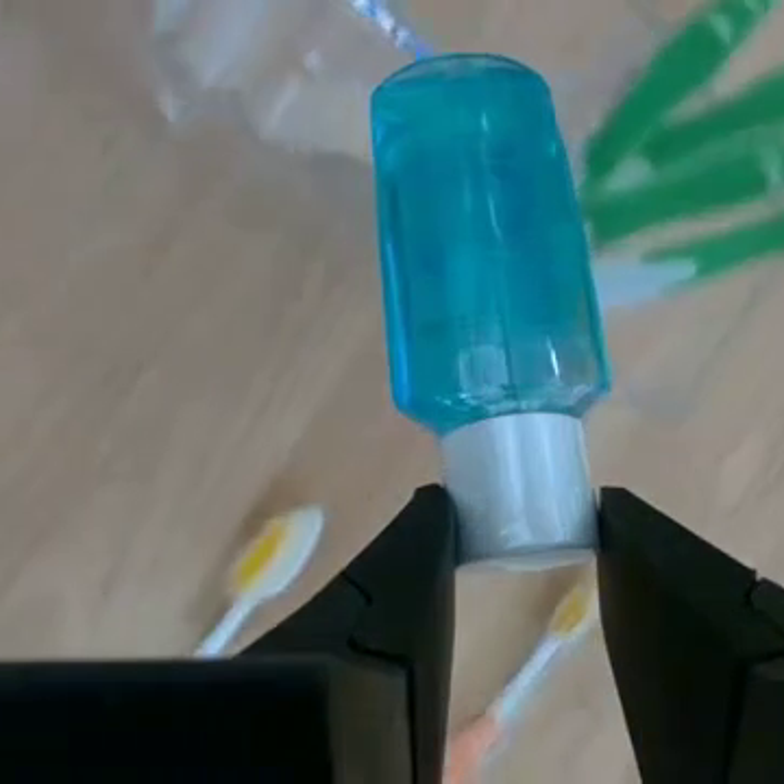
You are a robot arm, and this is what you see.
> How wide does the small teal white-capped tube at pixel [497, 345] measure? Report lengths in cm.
Maybe 3.2 cm.
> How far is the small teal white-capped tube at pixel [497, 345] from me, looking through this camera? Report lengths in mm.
Maybe 100 mm.
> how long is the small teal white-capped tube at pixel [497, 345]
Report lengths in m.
Roughly 0.080 m.
